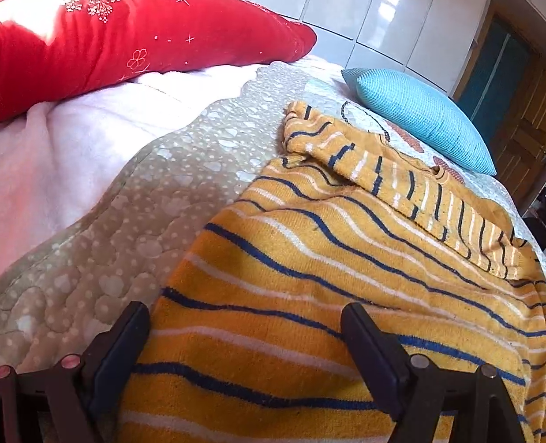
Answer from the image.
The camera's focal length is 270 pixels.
the depth at the surface at column 186, row 82? -> ~36.1 centimetres
Find the distance between the surface at column 237, row 161 and the camera. -> ~22.9 centimetres
How much depth separates the surface at column 236, row 170 from the surface at column 375, row 65? -> ~150.5 centimetres
